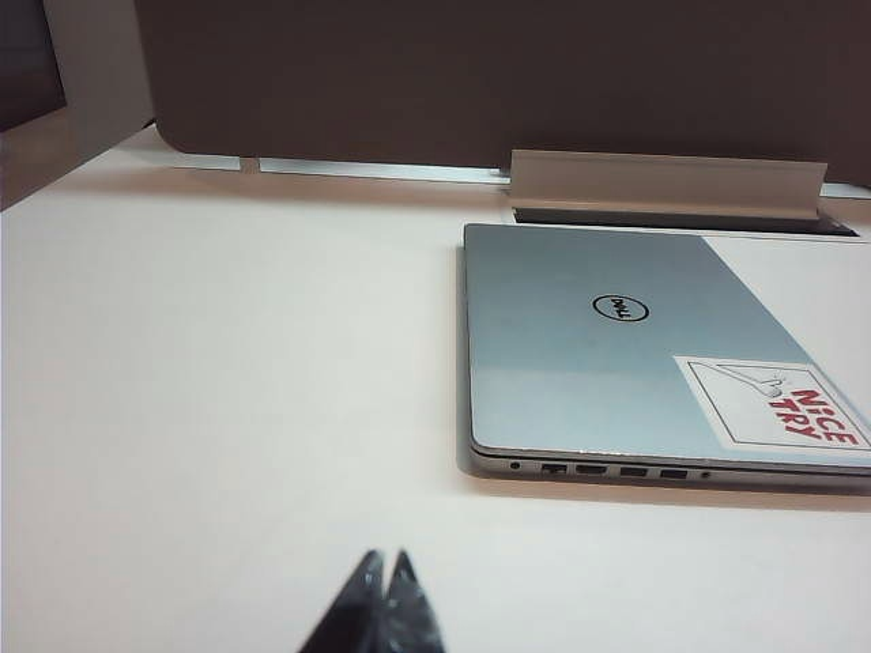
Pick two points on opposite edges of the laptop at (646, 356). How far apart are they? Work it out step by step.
True size ≈ 22.5 cm
Opposite edges: (469, 349), (815, 364)
Size in the image = √((815 − 469)² + (364 − 349)²) = 346 px
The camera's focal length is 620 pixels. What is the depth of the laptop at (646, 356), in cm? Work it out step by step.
Depth = focal length × true size ÷ size in the image = 620 × 22.5 ÷ 346 = 40.3 cm
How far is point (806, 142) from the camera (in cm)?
73.6
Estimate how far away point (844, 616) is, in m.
0.262
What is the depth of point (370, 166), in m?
0.789
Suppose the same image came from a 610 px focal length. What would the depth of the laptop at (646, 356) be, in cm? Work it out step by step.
Depth = focal length × true size ÷ size in the image = 610 × 22.5 ÷ 346 = 39.7 cm
